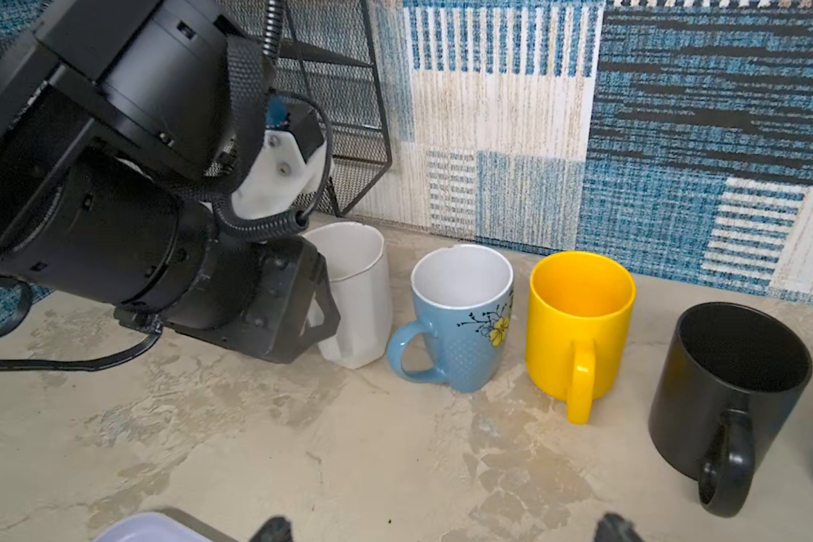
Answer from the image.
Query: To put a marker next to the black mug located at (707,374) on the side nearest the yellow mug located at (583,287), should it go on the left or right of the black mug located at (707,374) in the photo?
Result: left
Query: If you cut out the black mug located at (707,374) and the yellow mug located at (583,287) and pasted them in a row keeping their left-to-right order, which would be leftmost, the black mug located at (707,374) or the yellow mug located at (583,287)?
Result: the yellow mug
